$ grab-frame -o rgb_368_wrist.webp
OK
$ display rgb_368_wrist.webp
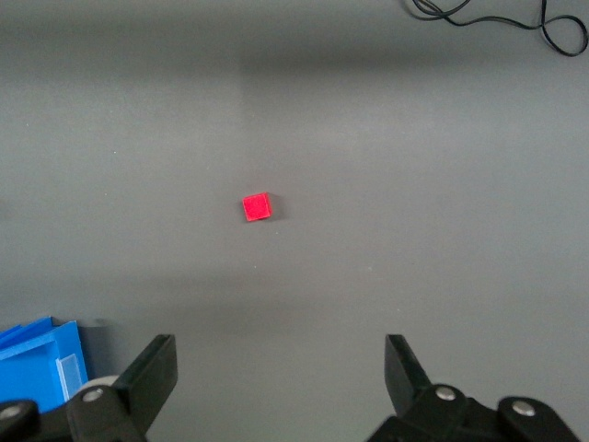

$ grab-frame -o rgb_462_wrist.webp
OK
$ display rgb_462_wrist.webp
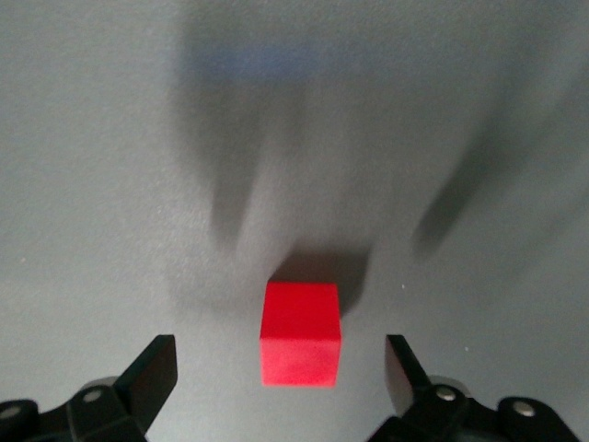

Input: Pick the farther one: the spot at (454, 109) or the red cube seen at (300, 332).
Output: red cube seen at (300, 332)
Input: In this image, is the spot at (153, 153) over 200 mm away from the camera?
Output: No.
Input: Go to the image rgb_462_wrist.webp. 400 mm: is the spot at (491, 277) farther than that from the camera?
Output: No.
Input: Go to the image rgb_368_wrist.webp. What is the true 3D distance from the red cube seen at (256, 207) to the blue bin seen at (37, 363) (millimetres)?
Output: 457
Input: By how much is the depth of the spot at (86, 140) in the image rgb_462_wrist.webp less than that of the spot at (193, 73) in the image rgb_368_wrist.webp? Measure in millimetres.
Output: 417
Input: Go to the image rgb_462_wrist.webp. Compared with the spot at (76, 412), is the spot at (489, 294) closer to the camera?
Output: No.
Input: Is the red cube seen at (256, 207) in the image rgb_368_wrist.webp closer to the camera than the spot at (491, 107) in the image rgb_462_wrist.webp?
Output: No.
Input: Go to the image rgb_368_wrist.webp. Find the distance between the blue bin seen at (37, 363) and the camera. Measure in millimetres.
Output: 595
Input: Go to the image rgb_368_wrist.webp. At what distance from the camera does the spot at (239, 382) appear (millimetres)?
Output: 623
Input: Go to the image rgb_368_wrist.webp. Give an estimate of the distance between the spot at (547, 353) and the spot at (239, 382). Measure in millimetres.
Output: 533
